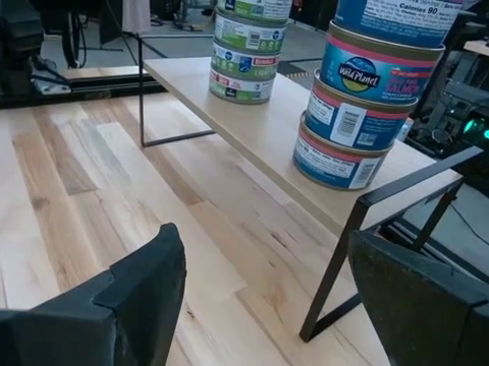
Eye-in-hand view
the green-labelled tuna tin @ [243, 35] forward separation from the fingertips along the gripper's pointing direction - 30.5 cm
